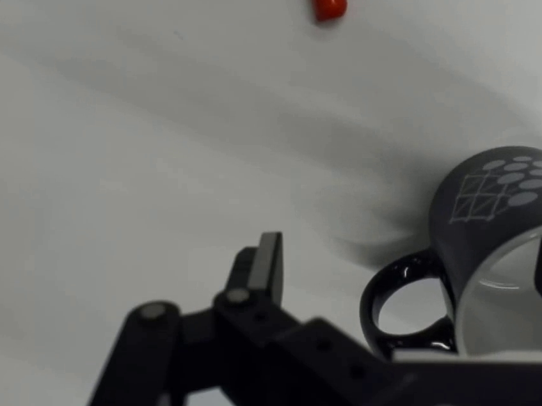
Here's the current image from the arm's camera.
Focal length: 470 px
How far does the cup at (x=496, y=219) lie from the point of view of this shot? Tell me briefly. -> The depth is 17.0 centimetres.
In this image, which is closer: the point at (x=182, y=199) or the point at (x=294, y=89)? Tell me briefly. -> The point at (x=294, y=89) sits closer.
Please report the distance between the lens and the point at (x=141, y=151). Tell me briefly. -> Roughly 28.1 centimetres from the viewpoint.
